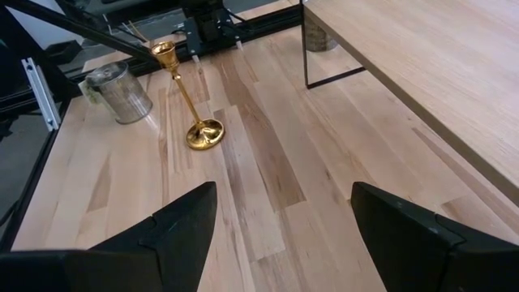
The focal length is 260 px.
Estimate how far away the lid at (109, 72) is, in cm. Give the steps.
Actual span ≈ 7.4 cm
Edge pixels: (87, 82), (126, 65)
Span in pixels = sqrt((126 - 87)^2 + (82 - 65)^2) = 43 px
Depth = focal length * actual span / span in pixels = 260 * 7.4 / 43 = 44.7 cm
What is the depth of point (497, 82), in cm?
20.5
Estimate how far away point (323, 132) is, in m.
0.405
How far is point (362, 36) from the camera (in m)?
0.286
